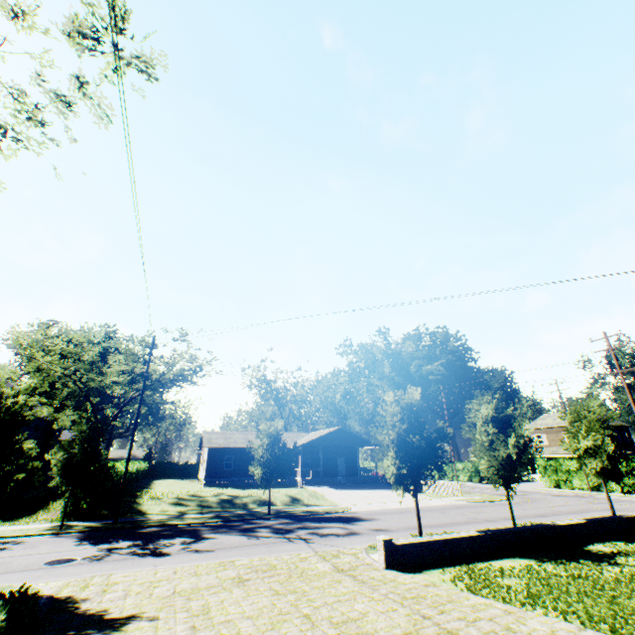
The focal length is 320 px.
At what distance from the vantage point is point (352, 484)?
3681 cm

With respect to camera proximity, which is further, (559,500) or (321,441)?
(321,441)

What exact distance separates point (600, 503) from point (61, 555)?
3693 cm

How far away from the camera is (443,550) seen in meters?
12.0

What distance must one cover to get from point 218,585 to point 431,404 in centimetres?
7518

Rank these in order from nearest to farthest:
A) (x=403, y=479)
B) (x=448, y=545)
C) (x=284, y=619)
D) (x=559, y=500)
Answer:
(x=284, y=619) < (x=448, y=545) < (x=403, y=479) < (x=559, y=500)

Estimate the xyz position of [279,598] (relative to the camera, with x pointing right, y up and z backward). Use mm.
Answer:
(-1012, -7454, -8414)

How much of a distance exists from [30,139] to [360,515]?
2539cm

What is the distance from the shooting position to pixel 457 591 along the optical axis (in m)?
8.22

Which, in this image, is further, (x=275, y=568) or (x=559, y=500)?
(x=559, y=500)

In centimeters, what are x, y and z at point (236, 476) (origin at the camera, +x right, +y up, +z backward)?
(-969, -1909, -3806)

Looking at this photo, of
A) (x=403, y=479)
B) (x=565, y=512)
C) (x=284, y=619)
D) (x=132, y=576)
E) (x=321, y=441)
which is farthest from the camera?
(x=321, y=441)

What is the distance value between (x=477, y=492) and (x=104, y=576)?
3693 cm

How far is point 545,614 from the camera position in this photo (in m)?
6.80

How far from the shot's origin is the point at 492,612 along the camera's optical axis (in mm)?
6738

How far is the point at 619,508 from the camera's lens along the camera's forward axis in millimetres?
23609

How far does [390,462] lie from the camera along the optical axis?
1523cm

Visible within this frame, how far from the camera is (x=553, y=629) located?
5.81 m

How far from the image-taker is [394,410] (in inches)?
630

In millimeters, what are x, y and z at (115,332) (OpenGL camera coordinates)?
(-45231, -3445, -71125)

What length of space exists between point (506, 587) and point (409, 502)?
20812 mm

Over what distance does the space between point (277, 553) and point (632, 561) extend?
526 inches
